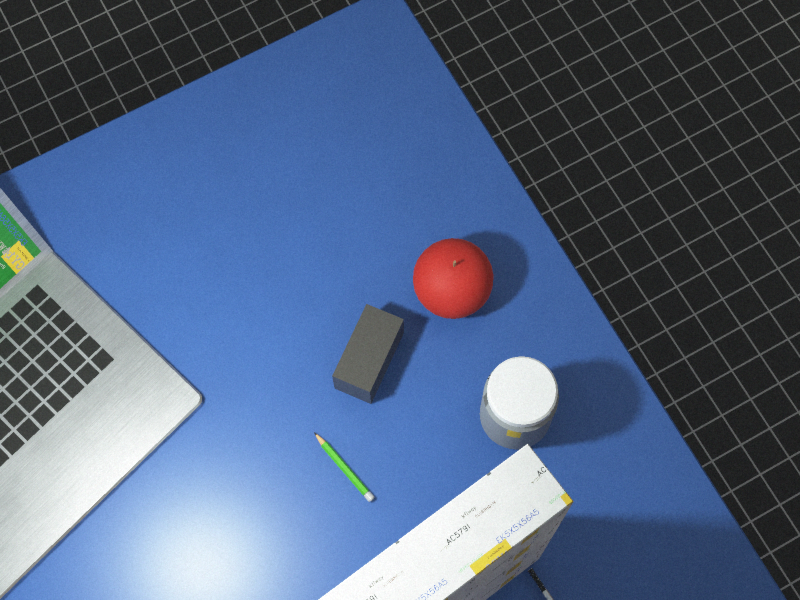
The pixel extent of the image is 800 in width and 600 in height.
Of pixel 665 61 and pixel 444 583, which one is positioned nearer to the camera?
pixel 444 583

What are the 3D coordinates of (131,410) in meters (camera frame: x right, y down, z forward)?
(-0.255, 0.105, 1.302)

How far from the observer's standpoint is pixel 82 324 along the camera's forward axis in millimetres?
1330

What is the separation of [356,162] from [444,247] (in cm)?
16.1

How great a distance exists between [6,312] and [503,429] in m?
0.50

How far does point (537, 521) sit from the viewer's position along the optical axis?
99.4 centimetres

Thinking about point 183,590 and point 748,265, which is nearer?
point 183,590

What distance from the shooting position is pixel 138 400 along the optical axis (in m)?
1.30

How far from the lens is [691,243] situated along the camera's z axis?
2116mm

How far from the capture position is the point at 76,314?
133.4cm

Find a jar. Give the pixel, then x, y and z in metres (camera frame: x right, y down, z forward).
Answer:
(519, 402), at (0.106, 0.091, 1.217)

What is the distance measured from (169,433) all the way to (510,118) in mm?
1061

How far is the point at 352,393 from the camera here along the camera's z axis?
130.7 cm

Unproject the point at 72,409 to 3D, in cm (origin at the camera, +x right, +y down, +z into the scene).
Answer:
(-31.1, 10.4, 130.2)

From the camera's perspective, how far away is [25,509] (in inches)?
50.05

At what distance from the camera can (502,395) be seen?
1219mm

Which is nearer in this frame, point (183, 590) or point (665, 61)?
point (183, 590)

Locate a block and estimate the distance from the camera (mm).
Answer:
(368,353), 1286 mm

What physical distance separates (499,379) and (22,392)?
1.499 ft
